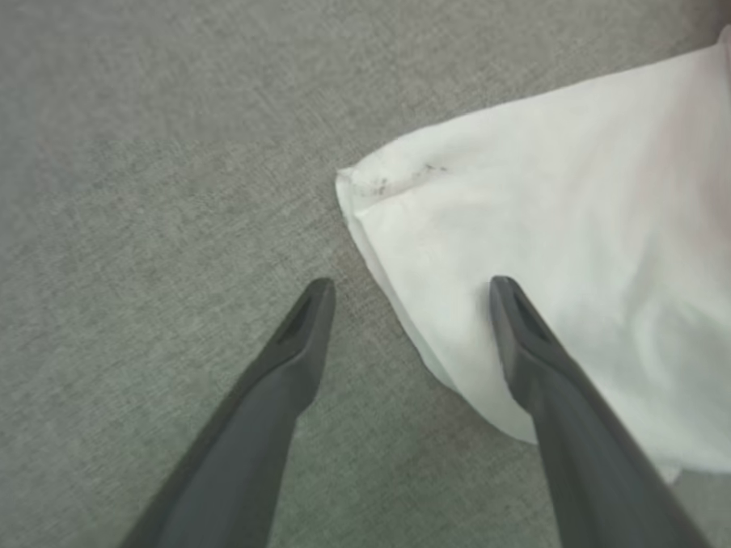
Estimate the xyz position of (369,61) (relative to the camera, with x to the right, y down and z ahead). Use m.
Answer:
(0.001, -0.063, 0.115)

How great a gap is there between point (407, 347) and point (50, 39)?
5.76 inches

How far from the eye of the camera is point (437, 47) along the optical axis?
114 mm

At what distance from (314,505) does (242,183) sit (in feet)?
0.299

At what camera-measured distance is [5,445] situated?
0.113 meters

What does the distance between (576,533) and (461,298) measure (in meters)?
0.059

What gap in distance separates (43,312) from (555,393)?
0.133m

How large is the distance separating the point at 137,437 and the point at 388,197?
0.310 feet

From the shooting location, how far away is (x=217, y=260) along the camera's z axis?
0.370ft

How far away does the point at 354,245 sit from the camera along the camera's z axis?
11.1 centimetres

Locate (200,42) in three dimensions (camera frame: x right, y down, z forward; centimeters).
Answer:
(-5.0, -7.0, 12.0)

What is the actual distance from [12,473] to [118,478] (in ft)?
0.101

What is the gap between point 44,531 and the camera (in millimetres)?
111

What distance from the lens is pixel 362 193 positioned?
106mm

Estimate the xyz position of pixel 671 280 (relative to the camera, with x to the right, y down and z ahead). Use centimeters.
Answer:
(8.6, 0.2, 10.3)

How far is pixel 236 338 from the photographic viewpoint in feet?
0.364

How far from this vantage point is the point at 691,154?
10.7 cm

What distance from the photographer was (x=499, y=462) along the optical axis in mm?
108
